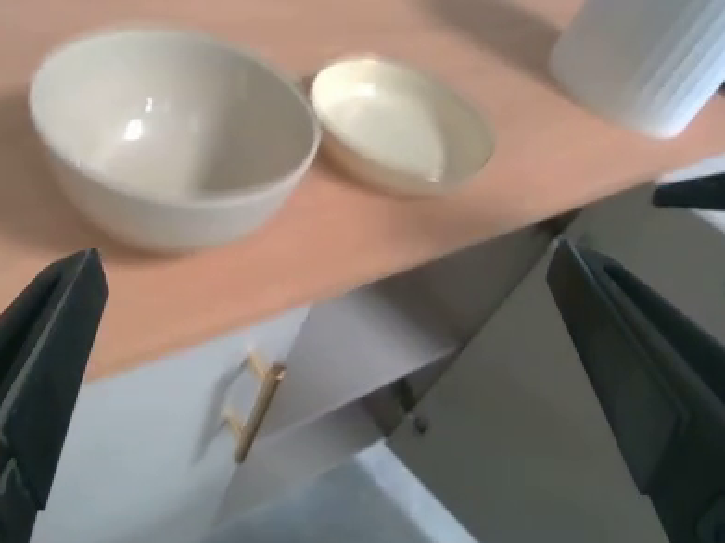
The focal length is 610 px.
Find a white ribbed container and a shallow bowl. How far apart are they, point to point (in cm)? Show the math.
White ribbed container: pixel (685, 26), depth ≈ 41.4 cm
Shallow bowl: pixel (401, 123), depth ≈ 40.6 cm
Gap across the image ≈ 21.0 cm
Depth gap = 41.4 - 40.6 = 0.8 cm
Distance = √(gap across the image² + depth gap²) = √(21.0² + 0.8²) = 21.0 cm
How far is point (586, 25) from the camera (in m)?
0.485
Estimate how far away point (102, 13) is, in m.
0.399
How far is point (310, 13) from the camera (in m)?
0.487
